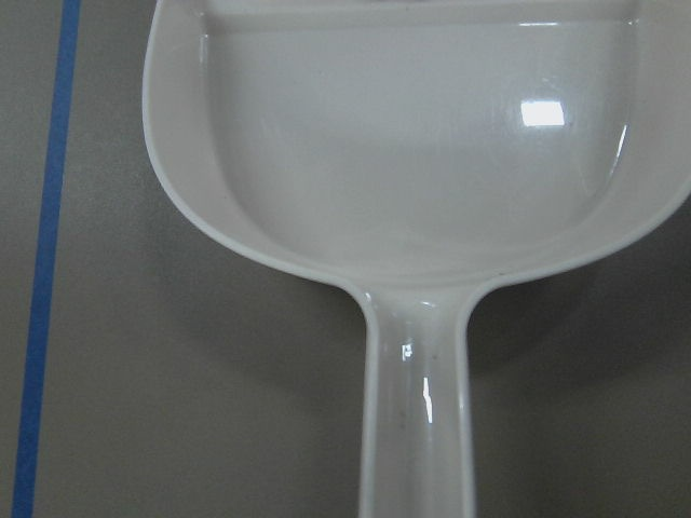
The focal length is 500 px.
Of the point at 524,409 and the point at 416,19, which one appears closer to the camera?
the point at 524,409

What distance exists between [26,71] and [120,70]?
0.054 metres

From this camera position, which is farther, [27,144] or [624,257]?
[27,144]

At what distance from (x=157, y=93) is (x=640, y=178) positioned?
0.204 m

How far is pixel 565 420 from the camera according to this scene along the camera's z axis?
20.8cm

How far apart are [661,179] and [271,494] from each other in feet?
0.655

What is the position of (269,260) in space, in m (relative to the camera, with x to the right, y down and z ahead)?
(-0.026, 0.000, 0.168)

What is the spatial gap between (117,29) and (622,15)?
25.5 cm

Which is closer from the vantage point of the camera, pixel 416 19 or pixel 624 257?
pixel 624 257

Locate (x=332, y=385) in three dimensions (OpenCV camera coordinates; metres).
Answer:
(-0.006, 0.054, 0.220)

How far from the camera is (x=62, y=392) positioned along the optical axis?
23.1 cm

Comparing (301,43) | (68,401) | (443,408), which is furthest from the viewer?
(301,43)

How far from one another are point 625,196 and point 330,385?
0.147m

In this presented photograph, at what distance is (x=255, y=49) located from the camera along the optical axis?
254mm

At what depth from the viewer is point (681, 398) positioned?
20.5 centimetres

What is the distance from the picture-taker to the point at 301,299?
229mm

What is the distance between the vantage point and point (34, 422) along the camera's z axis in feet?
0.753

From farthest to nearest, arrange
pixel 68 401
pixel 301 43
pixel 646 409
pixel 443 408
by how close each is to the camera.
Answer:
pixel 301 43 > pixel 68 401 > pixel 646 409 > pixel 443 408

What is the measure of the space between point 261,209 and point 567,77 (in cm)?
15.6

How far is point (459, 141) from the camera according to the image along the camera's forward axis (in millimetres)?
234

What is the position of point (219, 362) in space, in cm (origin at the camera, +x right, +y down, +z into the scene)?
(-5.7, 4.5, 22.7)

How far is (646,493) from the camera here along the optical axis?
200 millimetres

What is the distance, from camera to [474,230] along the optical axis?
22.5 cm
